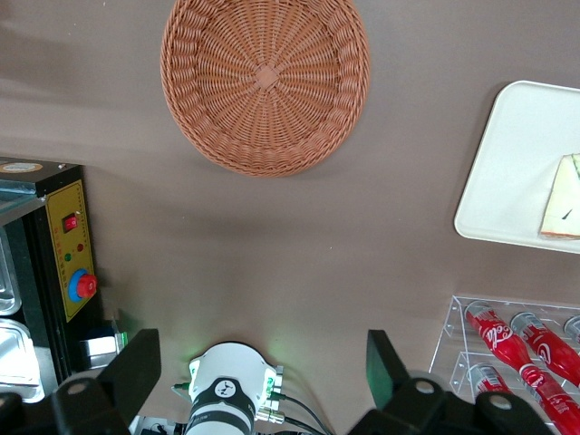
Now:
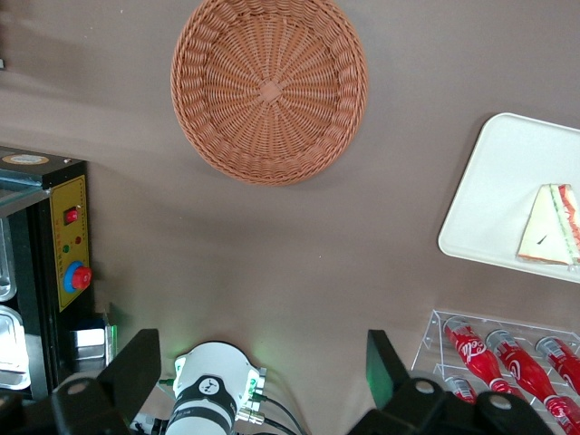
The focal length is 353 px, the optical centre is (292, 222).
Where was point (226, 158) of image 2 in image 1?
[225, 151]
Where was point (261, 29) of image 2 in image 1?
[252, 10]
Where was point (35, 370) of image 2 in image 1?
[48, 382]
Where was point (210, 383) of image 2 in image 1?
[226, 386]
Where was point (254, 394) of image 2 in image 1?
[272, 393]
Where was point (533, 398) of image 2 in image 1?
[565, 382]
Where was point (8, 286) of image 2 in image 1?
[12, 300]
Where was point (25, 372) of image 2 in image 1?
[38, 385]
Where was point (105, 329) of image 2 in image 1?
[115, 336]
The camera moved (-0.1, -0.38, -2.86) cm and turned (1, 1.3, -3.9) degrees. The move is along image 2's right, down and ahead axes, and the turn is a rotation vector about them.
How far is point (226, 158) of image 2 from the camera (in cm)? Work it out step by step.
In image 1: (225, 151)
Lens distortion: small
Without the rotation = (225, 151) rotated by (-1, -1.3, 3.9) degrees = (222, 152)
Disparity in y = 152 - 158 = -6 px, too small to triangulate
Depth by eye: about 57.8 cm
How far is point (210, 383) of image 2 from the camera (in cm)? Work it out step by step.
In image 1: (226, 386)
Lens distortion: small
Without the rotation = (226, 386) rotated by (-1, -1.3, 3.9) degrees = (206, 389)
Disparity in y = 389 - 383 = 6 px, too small to triangulate
Depth by eye: about 65.8 cm
